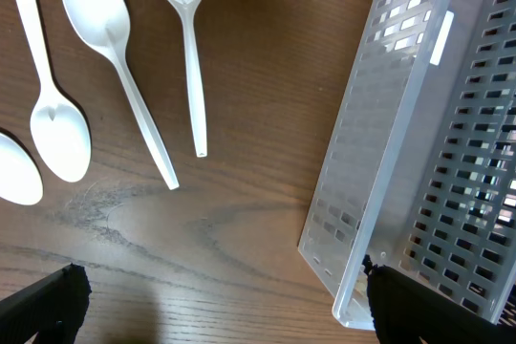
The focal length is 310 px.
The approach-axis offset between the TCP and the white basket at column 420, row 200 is 18 centimeters.
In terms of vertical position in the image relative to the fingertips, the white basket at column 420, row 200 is further up.
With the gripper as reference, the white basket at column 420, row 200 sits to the right.
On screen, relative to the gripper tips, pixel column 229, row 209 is higher.
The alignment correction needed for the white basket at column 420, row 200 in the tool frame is 18 centimeters to the right and 8 centimeters down.
